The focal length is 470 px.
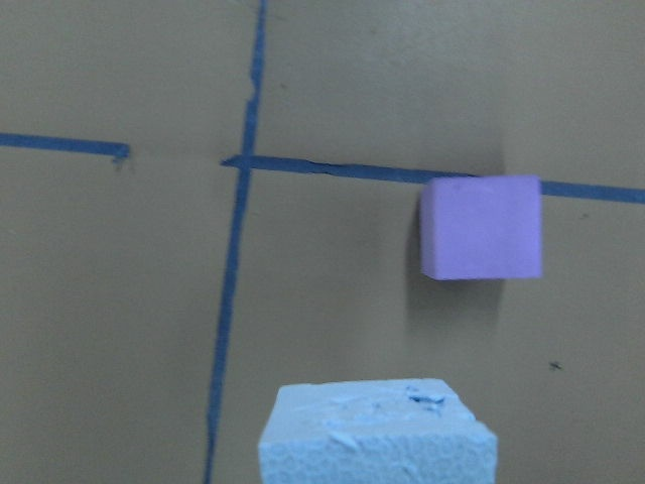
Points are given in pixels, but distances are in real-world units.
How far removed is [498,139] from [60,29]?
1.093 ft

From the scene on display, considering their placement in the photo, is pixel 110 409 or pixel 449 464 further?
pixel 110 409

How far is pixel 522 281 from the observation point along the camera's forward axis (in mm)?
328

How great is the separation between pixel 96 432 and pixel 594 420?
36.0 centimetres

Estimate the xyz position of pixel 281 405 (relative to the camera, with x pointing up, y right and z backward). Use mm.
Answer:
(-48, -12, -136)

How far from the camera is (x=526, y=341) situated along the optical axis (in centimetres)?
32.8

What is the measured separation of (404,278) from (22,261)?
286mm

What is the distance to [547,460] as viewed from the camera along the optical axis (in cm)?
32.7

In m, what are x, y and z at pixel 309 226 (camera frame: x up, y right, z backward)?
(0.010, -0.010, -0.337)

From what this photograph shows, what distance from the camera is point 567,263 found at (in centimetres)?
32.6

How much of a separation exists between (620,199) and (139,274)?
13.68 inches

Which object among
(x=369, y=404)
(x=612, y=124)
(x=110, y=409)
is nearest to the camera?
(x=369, y=404)

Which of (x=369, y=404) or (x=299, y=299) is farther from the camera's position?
(x=299, y=299)

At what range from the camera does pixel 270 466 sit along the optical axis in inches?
4.29

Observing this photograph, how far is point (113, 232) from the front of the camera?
347 millimetres

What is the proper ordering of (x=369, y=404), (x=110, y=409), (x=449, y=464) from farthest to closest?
(x=110, y=409) → (x=369, y=404) → (x=449, y=464)

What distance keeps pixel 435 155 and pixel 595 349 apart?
17.5cm

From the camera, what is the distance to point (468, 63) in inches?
12.96

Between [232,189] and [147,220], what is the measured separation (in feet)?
0.222

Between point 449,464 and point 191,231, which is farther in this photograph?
point 191,231

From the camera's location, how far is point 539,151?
0.326 m

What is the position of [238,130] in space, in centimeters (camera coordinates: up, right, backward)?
(8.0, -6.2, -34.0)

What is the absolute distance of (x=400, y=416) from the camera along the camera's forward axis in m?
0.119
